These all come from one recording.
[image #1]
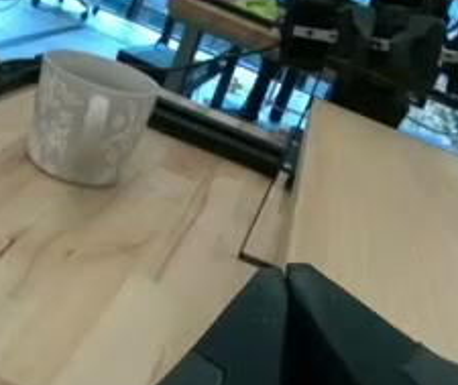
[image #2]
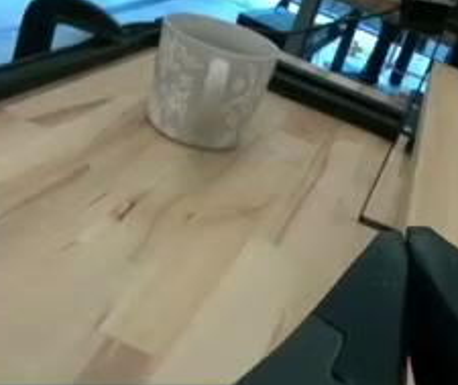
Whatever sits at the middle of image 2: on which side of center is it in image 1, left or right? Left
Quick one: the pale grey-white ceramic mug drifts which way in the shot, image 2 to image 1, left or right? Left
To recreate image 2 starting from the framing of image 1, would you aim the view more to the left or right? Left
